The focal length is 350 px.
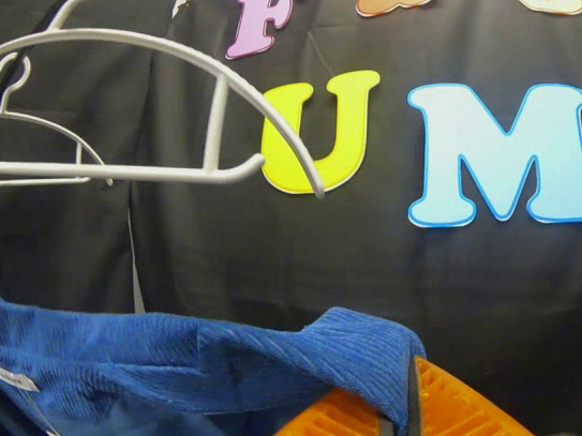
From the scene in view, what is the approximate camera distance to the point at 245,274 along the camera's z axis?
751 millimetres

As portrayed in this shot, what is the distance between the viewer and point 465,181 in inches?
20.55

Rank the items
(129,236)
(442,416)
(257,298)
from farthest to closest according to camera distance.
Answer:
1. (129,236)
2. (257,298)
3. (442,416)

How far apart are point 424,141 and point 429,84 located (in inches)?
5.77

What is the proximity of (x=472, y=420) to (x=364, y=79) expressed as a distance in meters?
0.72

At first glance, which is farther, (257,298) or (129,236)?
(129,236)

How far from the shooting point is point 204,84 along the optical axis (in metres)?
0.92

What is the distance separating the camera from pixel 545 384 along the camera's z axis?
432 mm

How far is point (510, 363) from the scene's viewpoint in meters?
0.47

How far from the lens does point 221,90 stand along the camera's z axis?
16.3 centimetres

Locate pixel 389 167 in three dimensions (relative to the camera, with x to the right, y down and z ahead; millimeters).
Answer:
(181, -107, 612)

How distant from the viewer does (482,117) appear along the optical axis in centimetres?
51.2

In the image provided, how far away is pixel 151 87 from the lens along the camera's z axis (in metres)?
1.03

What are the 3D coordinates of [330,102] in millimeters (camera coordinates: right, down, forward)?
(75, -283, 704)

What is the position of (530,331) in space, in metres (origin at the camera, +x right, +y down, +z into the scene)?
(0.389, 0.234, 0.452)

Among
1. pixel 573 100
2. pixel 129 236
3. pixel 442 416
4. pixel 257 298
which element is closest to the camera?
pixel 442 416

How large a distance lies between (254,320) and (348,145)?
1.547 ft

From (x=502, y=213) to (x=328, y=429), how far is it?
525mm

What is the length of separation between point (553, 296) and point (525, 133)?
0.33 metres

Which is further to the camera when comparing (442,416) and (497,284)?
(497,284)

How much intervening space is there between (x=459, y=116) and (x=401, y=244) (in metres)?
0.29

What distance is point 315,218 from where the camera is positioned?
0.68 metres

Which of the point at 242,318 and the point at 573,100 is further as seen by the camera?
the point at 242,318
